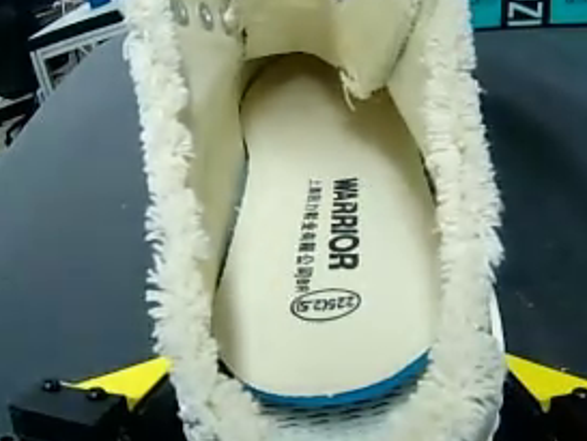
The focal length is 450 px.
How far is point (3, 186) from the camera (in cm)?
23.9
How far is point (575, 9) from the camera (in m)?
0.396
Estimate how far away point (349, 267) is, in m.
0.109
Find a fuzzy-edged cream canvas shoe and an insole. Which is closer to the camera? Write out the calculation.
Fuzzy-edged cream canvas shoe: pixel (342, 435), depth ≈ 6.7 cm
Insole: pixel (325, 313), depth ≈ 9.9 cm
Comparison: 6.7 < 9.9
Closer: fuzzy-edged cream canvas shoe
